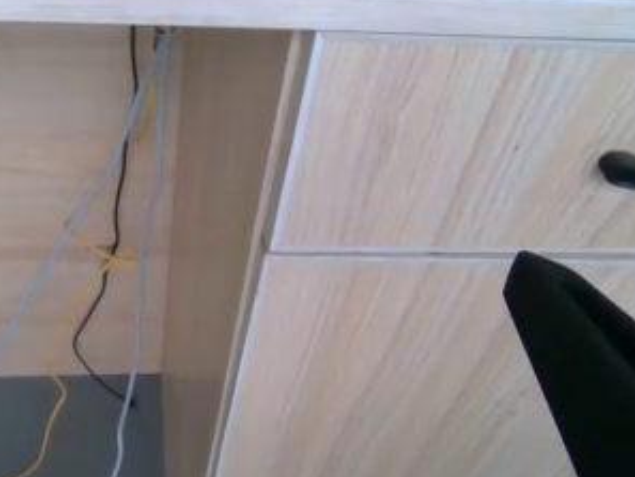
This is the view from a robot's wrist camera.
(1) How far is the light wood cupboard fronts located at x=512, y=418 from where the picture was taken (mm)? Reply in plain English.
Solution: From where the picture was taken, the light wood cupboard fronts located at x=512, y=418 is about 557 mm away.
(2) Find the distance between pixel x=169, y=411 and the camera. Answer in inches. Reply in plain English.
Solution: Looking through the camera, pixel x=169, y=411 is about 38.7 in away.
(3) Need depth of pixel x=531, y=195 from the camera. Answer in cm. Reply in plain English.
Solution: The distance from the camera to pixel x=531, y=195 is 42.4 cm.
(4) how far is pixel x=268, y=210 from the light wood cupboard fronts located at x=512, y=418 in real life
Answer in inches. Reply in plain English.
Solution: Going straight from the light wood cupboard fronts located at x=512, y=418 to pixel x=268, y=210 covers 11.2 in.
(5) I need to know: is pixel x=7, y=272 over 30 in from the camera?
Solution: yes
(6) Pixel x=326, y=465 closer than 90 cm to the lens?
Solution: yes
